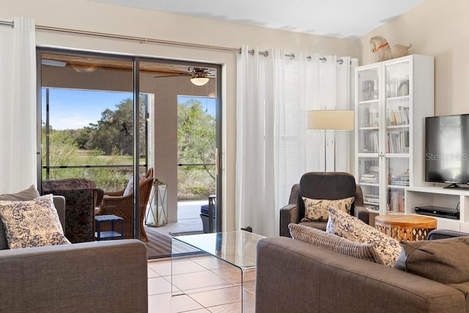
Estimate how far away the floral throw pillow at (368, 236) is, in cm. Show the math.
Edges: (328, 217), (399, 256)
Physical size: about 37.2 cm
Apparent size = sqrt((399 - 328)^2 + (256 - 217)^2) = 81 px
Focal length: about 480 px
Depth = focal length * physical size / apparent size = 480 * 37.2 / 81 = 220.4 cm
